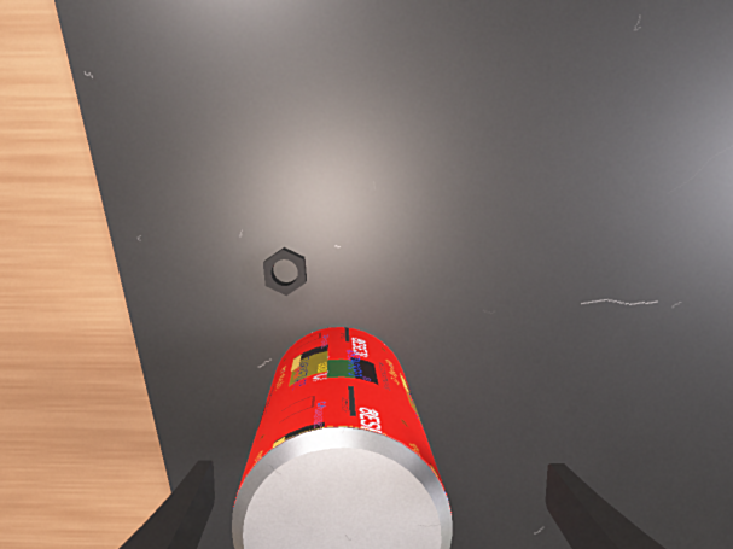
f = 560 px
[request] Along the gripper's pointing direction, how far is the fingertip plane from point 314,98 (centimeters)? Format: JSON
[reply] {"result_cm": 13}
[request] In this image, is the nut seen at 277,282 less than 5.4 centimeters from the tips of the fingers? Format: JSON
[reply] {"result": false}
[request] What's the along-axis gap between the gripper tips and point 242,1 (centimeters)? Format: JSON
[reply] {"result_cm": 13}
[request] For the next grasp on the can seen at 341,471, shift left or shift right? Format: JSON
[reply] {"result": "left"}
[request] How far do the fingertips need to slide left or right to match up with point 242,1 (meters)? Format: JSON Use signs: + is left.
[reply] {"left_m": 0.06}
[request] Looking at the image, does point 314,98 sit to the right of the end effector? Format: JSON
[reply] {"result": false}
